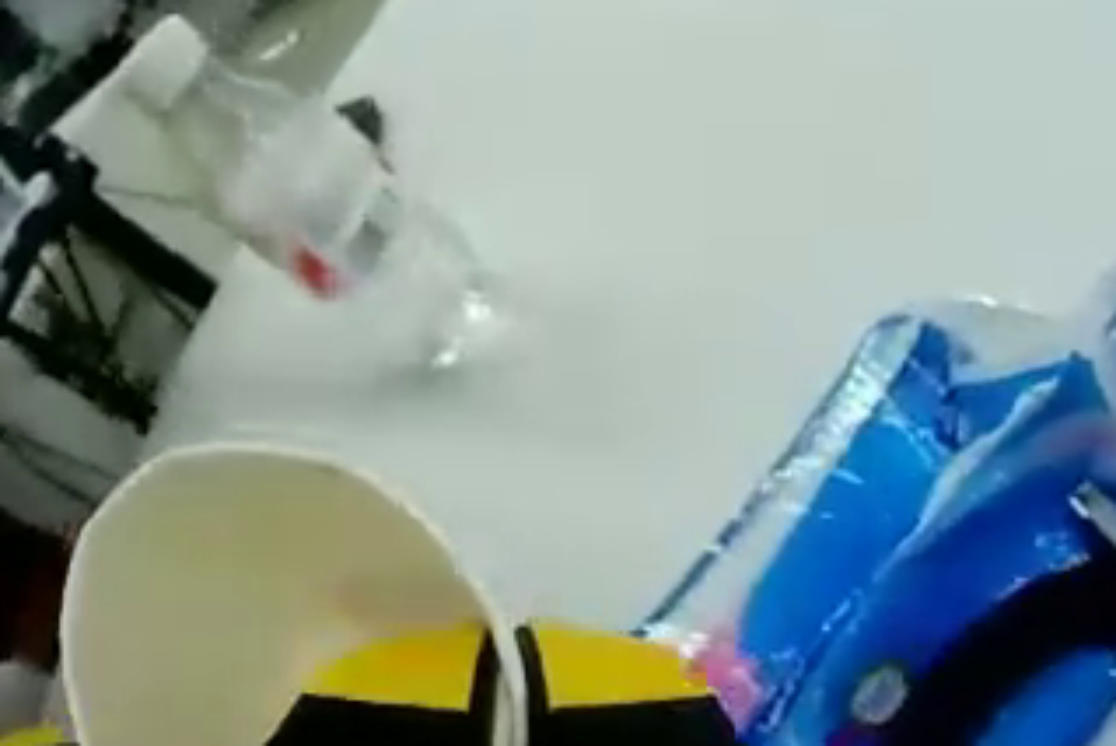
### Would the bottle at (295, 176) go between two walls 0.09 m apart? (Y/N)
Y

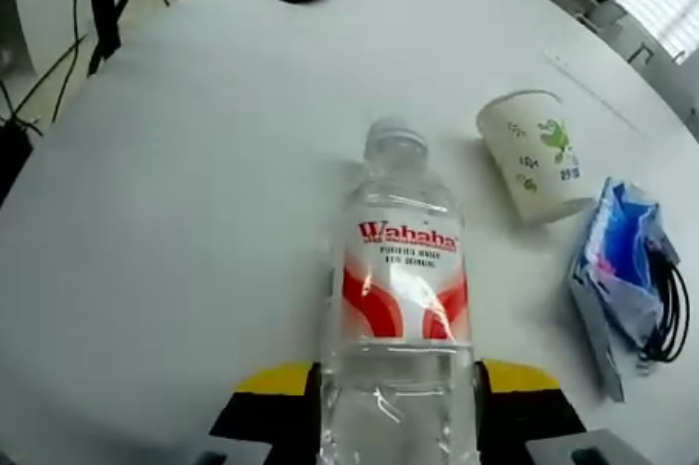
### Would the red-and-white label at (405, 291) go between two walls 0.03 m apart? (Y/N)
N

